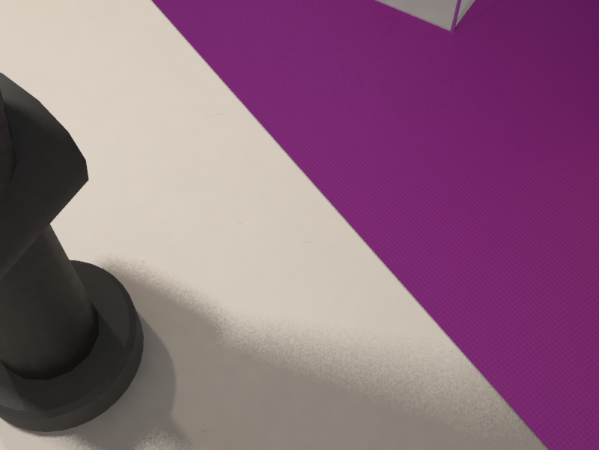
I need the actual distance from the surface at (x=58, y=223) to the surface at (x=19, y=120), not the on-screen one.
Roughly 26.1 centimeters.
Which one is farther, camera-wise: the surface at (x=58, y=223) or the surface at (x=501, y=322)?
The more distant is the surface at (x=501, y=322).
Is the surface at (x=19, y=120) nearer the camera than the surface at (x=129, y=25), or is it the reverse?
That would be the surface at (x=19, y=120).
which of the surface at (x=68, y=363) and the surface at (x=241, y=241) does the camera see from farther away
The farther one is the surface at (x=241, y=241).
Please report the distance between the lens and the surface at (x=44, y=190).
Depth: 35.4 centimeters.
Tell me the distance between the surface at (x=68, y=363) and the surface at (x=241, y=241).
Close to 16.6 centimeters.
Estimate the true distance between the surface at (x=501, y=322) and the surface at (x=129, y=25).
My estimate is 112.9 centimeters.
